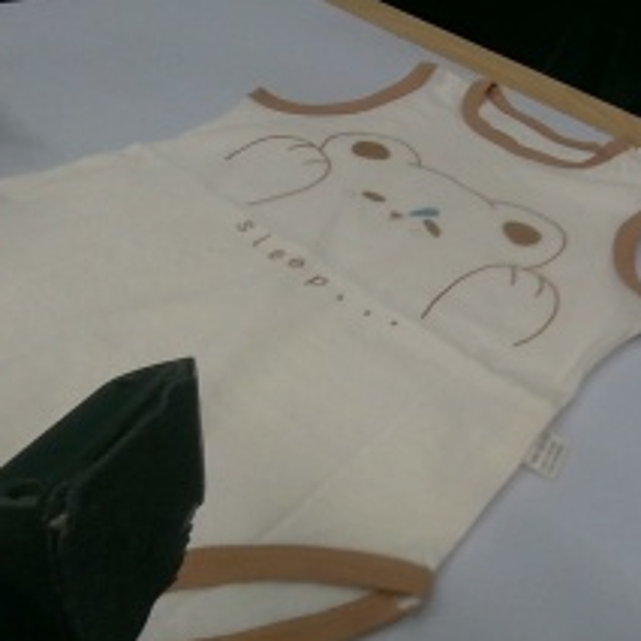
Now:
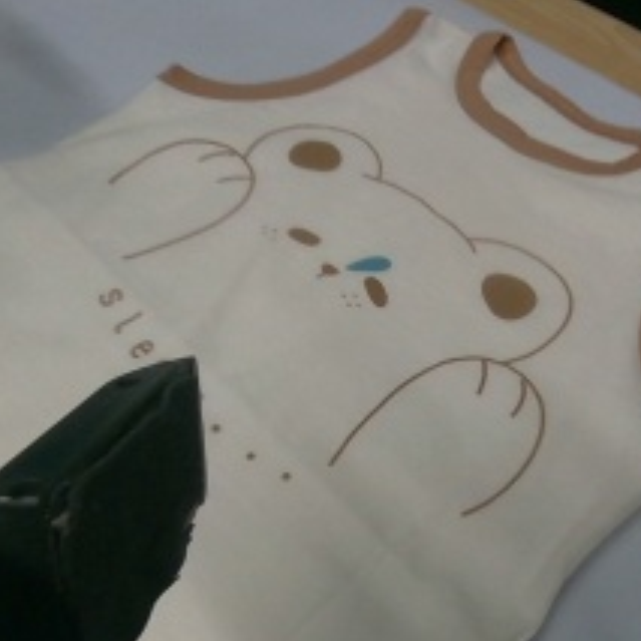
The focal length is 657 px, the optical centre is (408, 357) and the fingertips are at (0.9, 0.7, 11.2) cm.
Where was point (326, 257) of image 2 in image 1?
[392, 208]
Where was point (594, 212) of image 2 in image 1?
[572, 189]
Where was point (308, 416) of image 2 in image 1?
[401, 292]
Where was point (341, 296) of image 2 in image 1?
[408, 229]
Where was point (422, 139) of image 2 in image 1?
[445, 143]
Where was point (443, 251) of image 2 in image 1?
[473, 207]
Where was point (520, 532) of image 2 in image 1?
[553, 353]
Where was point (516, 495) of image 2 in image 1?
[546, 335]
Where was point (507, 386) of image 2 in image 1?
[530, 280]
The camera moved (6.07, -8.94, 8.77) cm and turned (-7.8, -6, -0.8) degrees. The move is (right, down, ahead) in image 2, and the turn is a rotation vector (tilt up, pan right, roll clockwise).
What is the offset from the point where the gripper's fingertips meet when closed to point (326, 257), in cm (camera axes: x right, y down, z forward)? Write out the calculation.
Same point in image 1: (392, 208)
Lens distortion: small
Without the rotation = (392, 208) rotated by (7.8, 6, 0.8) degrees = (465, 110)
Disparity in y = 110 - 257 = -147 px
Pixels from centre = 110 - 357 = -247 px
Depth = (focal length * move down - pixels from centre * move ahead) / disparity = (657 * (-8.94) - (-247) * 8.77) / (-147) = (-5873.58 - (-2166.19)) / (-147) = -3707.39 / (-147) = 25.2 cm
Right of the camera = (x - centre x) * depth / focal length = (326 - 408) * 25.2 / 657 = -3.1 cm
Down from the camera = (y - centre y) * depth / focal length = (257 - 357) * 25.2 / 657 = -3.8 cm
Offset = (right, down, depth) - fingertips = (-3.1, -3.8, 25.2) - (0.9, 0.7, 11.2) = (-4.0, -4.5, 14.0) cm
Between the fingers? no
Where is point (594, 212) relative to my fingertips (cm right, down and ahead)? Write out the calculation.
Same point in image 1: (572, 189)
Lens distortion: small
Without the rotation = (572, 189) rotated by (7.8, 6, 0.8) degrees = (660, 85)
Disparity in y = 85 - 212 = -127 px
Pixels from centre = 85 - 357 = -272 px
Depth = (focal length * move down - pixels from centre * move ahead) / disparity = (657 * (-8.94) - (-272) * 8.77) / (-127) = (-5873.58 - (-2385.44)) / (-127) = -3488.14 / (-127) = 27.5 cm
Right of the camera = (x - centre x) * depth / focal length = (594 - 408) * 27.5 / 657 = 7.8 cm
Down from the camera = (y - centre y) * depth / focal length = (212 - 357) * 27.5 / 657 = -6.1 cm
Offset = (right, down, depth) - fingertips = (7.8, -6.1, 27.5) - (0.9, 0.7, 11.2) = (6.9, -6.8, 16.3) cm
Between the fingers? no
